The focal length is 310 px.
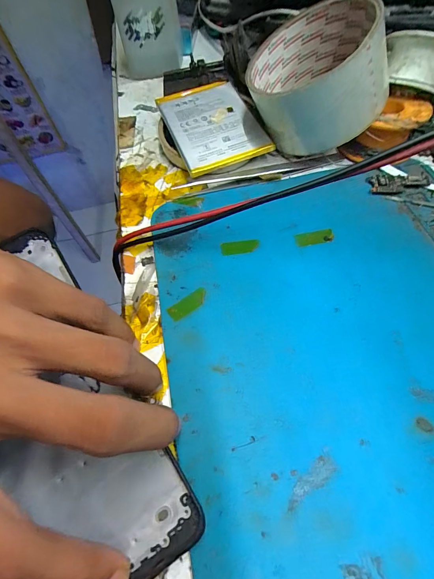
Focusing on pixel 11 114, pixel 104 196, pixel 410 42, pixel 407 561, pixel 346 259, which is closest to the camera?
pixel 407 561

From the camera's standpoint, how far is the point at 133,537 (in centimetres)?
11.3

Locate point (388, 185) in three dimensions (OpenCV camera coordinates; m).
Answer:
(0.115, -0.069, 0.205)

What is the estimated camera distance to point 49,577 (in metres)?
0.09

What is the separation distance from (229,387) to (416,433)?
81 mm

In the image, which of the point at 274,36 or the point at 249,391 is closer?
the point at 249,391

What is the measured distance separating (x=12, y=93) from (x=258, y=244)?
58.94 inches

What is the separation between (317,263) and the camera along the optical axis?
0.592 ft

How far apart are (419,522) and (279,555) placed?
5.4cm

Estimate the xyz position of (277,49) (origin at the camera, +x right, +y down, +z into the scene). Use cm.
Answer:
(4.3, -16.9, 21.6)

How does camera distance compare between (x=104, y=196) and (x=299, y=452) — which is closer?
(x=299, y=452)

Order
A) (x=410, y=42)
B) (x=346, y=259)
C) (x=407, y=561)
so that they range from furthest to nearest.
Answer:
1. (x=410, y=42)
2. (x=346, y=259)
3. (x=407, y=561)

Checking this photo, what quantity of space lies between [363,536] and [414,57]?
26.9 centimetres

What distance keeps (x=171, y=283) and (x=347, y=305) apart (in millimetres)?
98

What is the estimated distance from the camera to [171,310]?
169 mm

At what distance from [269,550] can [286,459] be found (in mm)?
31

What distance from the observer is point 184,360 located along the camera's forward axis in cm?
15.2

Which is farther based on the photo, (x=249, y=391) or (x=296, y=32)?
(x=296, y=32)

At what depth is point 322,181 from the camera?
0.507ft

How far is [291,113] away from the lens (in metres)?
0.20

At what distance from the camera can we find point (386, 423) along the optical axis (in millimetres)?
133

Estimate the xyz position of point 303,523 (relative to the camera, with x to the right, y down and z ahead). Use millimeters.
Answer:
(33, 89, 116)

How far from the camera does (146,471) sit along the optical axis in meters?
0.12
